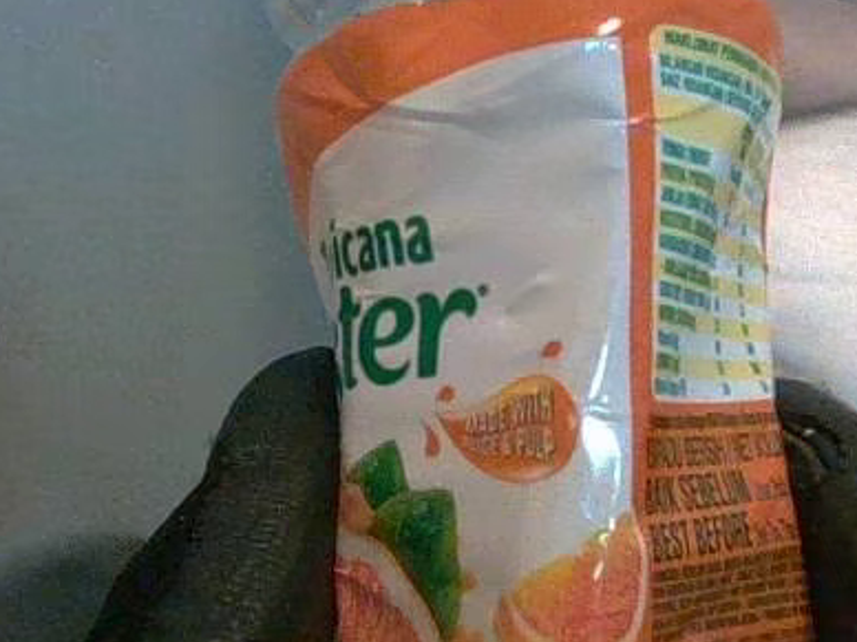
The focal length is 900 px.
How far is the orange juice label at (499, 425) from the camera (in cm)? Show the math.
True size ≈ 3.6 cm
Endpoints: (343, 433), (773, 411)
Size in pixels = √((773 - 343)² + (433 - 411)²) = 431 px
Distance = focal length × true size / size in pixels = 900 × 3.6 / 431 = 7.5 cm
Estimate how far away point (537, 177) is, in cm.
7.0
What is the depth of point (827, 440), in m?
0.077
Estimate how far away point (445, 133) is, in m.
0.072
